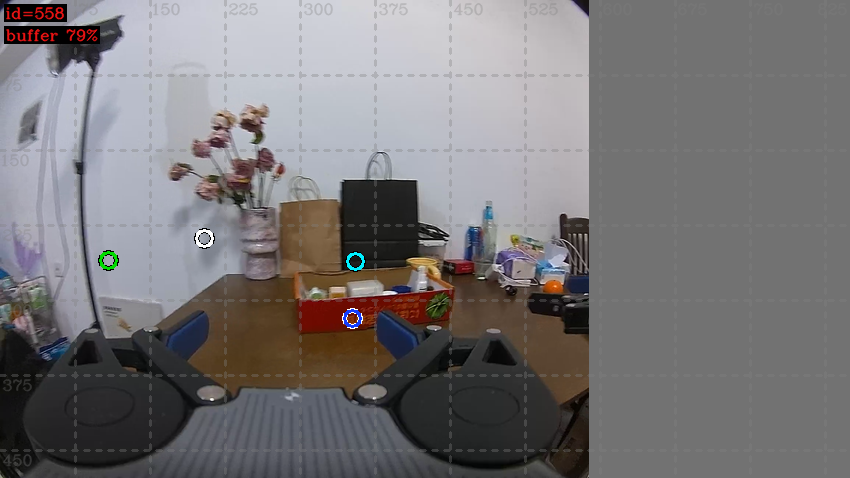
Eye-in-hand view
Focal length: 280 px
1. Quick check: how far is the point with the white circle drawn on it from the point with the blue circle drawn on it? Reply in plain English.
Estimated: 74.2 cm.
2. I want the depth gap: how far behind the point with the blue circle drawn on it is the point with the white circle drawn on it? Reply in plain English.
I'd say 55.4 cm.
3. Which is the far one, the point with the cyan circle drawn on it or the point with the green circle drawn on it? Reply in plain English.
Farther: the point with the green circle drawn on it
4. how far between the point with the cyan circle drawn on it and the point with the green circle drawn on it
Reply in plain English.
My estimate is 114.1 cm.
